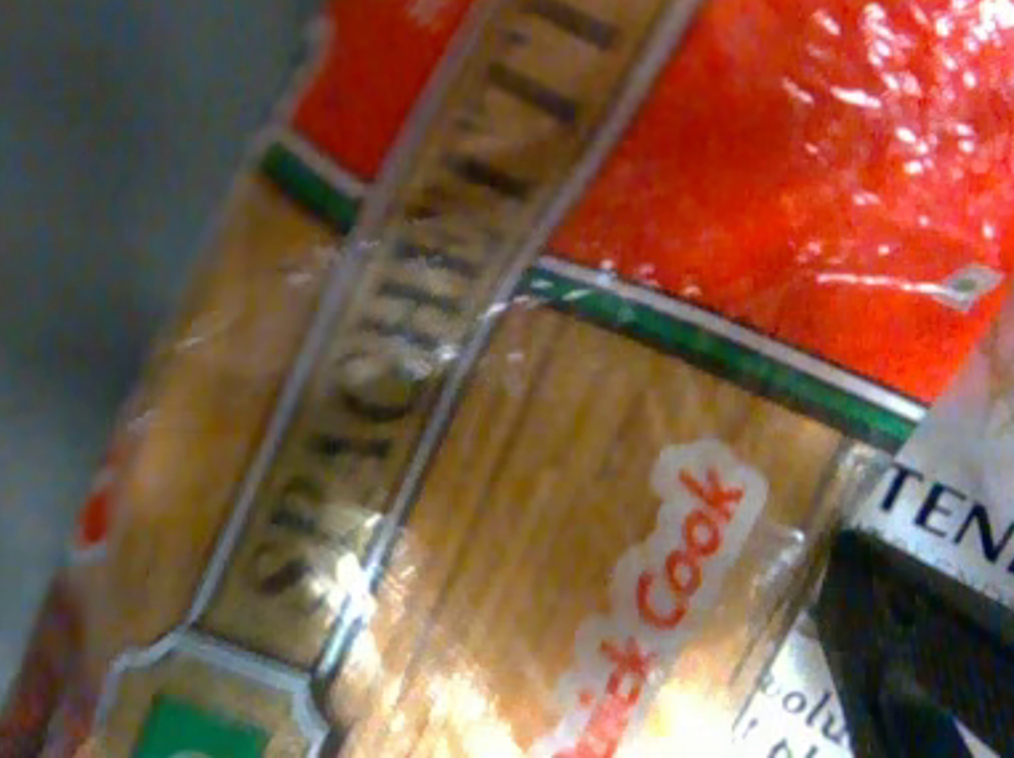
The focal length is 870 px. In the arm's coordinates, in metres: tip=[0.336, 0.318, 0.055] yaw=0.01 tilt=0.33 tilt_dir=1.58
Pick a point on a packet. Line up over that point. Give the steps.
Packet: pixel (597, 291)
Spot straight below the gripper: (404, 456)
Error right in the image ≈ 0.018 m
Error up in the image ≈ 0.035 m
Image right, in the arm's axes = (cos(yaw), sin(yaw)) = (cos(0.01), sin(0.01)) = (1.000, 0.010)
Image up, in the arm's axes = (-sin(yaw), cos(yaw)) = (-0.010, 1.000)
Move = error right × image right + error up × image up = 0.018 × (1.000, 0.010) + 0.035 × (-0.010, 1.000) = (0.018, 0.035) m
Goal = tip + move = (0.336, 0.318) + (0.018, 0.035) = (0.354, 0.353) m
Distance to move = √(0.018² + 0.035²) = 0.039 m
Lined up already (within 0.02 m)? 0.039 ≥ 0.02, so no
